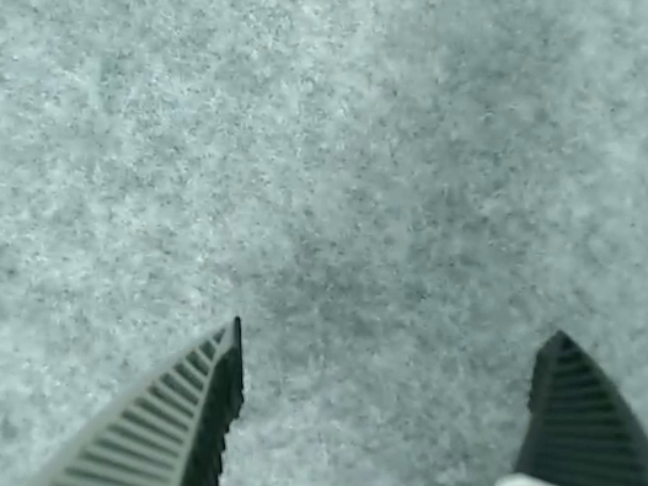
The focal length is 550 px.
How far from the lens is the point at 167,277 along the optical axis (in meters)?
0.151

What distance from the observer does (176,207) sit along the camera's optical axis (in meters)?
0.151

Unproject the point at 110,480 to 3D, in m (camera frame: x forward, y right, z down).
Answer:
(0.078, -0.031, 0.034)

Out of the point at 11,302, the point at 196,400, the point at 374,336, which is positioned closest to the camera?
the point at 196,400

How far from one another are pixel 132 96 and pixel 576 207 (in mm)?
135

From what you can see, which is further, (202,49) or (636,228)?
(636,228)

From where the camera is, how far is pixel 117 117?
147mm

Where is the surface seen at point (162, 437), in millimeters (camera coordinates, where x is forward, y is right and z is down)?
(88, -26, 31)

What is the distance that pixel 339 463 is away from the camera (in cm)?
16.5

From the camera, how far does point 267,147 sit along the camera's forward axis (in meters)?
0.155

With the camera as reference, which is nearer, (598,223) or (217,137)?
(217,137)

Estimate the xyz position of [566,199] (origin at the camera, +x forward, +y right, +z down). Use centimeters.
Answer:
(17.5, 7.4, -1.3)

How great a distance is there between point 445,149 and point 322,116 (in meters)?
0.038

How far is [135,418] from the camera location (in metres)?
0.091

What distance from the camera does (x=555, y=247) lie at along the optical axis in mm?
175

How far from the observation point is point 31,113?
142 millimetres

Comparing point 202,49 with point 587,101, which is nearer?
point 202,49

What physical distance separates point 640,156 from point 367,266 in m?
0.094

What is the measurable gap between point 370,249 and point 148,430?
8.9 centimetres

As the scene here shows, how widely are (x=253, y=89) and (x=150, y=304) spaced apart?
0.066m

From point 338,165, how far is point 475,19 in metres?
0.059

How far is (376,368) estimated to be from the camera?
16.5 centimetres

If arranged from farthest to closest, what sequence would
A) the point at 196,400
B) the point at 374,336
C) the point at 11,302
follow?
1. the point at 374,336
2. the point at 11,302
3. the point at 196,400
